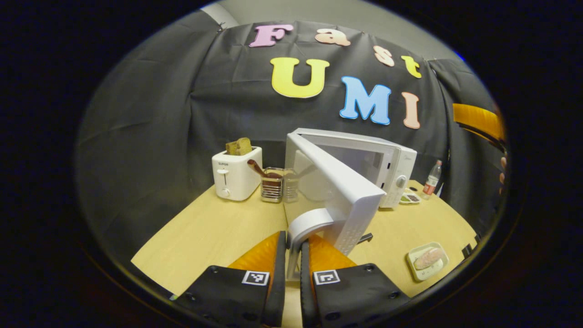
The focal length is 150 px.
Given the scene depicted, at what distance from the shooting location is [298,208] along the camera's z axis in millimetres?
255

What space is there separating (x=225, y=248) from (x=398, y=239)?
19.34 inches

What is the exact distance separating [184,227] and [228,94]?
78.6 centimetres

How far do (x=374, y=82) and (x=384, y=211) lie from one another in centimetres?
87.5

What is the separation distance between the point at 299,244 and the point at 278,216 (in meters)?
0.35

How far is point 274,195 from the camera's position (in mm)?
516

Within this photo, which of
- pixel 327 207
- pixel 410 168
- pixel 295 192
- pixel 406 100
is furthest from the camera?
pixel 406 100

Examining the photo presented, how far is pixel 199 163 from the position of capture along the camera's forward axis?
0.80 meters

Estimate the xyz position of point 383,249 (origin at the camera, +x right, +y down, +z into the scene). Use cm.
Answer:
(24.5, 25.5, 27.5)

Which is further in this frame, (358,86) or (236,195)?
(358,86)

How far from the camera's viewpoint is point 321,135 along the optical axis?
0.39 meters

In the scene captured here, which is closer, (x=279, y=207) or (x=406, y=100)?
(x=279, y=207)

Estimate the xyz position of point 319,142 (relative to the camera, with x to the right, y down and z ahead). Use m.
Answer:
(0.076, -0.079, 0.401)

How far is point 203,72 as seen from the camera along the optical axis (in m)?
0.61

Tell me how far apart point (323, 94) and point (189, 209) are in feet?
3.00

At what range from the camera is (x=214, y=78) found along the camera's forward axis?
641 mm

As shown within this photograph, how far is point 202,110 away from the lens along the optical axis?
0.69 metres

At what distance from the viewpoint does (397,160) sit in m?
0.39

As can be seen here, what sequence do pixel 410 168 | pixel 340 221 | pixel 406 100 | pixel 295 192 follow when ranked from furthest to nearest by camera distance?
pixel 406 100 > pixel 410 168 > pixel 295 192 > pixel 340 221

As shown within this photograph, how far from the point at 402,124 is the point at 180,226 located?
4.274 ft

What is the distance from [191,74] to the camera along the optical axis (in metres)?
0.54

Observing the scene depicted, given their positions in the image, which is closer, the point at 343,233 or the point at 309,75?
the point at 343,233

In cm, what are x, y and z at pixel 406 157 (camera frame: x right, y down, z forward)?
(38.0, -3.6, 37.4)
